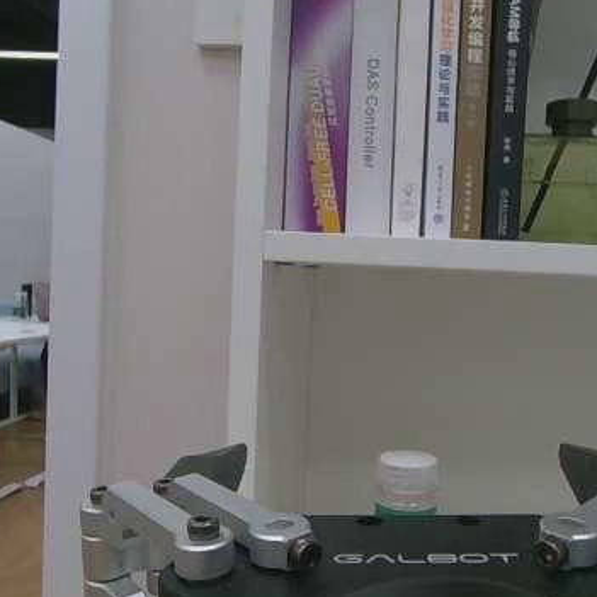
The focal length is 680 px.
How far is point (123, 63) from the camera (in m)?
0.65
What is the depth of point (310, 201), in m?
0.46
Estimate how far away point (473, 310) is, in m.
0.64
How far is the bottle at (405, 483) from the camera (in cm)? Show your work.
True size ≈ 4.0 cm
Endpoints: (378, 483), (439, 483)
Size in pixels = 439 − 378 = 61 px
Distance from the camera = focal length × true size / size in pixels = 680 × 4.0 / 61 = 44.6 cm
